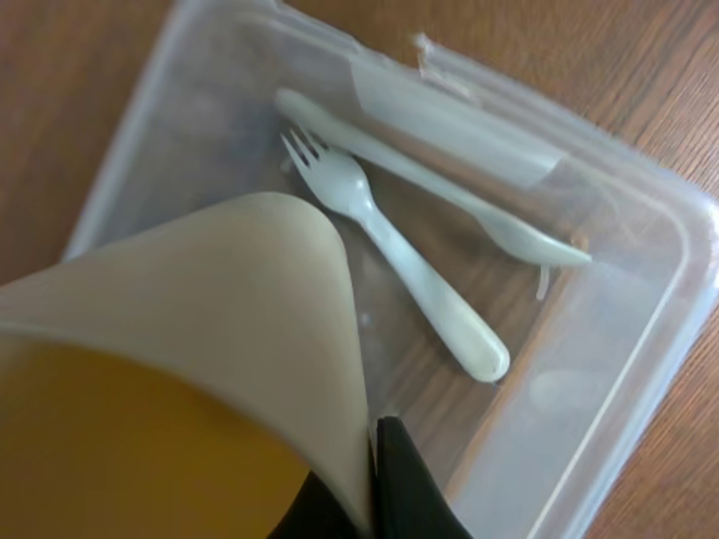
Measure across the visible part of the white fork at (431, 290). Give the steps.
True size ≈ 15.2 cm
Opposite edges: (302, 139), (503, 373)
Apparent size = √((503 − 302)² + (373 − 139)²) = 308 px
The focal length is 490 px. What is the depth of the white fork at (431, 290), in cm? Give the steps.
Depth = focal length × true size ÷ apparent size = 490 × 15.2 ÷ 308 = 24.2 cm
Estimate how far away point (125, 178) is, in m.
0.267
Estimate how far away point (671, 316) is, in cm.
23.1
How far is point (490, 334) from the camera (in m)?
0.237
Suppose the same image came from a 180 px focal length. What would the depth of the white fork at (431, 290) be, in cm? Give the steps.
Depth = focal length × true size ÷ apparent size = 180 × 15.2 ÷ 308 = 8.9 cm
